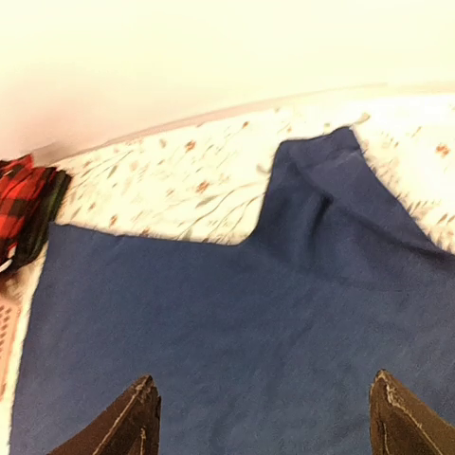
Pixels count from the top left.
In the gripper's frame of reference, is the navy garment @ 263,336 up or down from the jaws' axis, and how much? down: 4.5 inches
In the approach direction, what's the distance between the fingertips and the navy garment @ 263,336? ~5.5 inches
